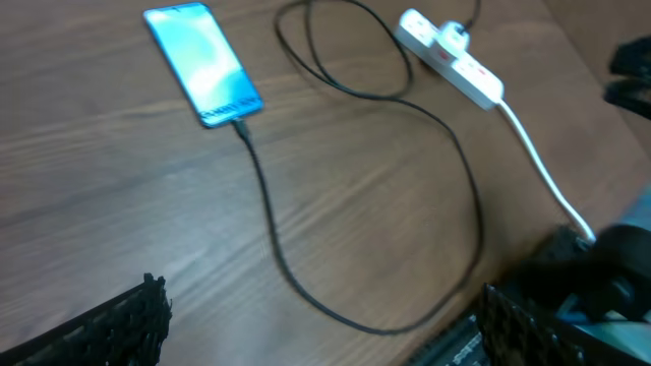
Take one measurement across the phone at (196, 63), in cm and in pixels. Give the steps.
True size ≈ 7.3 cm
Edge pixels: (176, 75), (229, 45)
Size in the image = √((229 − 176)² + (75 − 45)²) = 61 px
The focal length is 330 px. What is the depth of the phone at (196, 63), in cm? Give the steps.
Depth = focal length × true size / size in the image = 330 × 7.3 / 61 = 39.5 cm
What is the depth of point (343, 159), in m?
0.418
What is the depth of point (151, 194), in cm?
32.1
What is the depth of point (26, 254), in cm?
27.1
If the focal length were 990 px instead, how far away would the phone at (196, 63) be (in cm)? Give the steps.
Depth = focal length × true size / size in the image = 990 × 7.3 / 61 = 118.5 cm
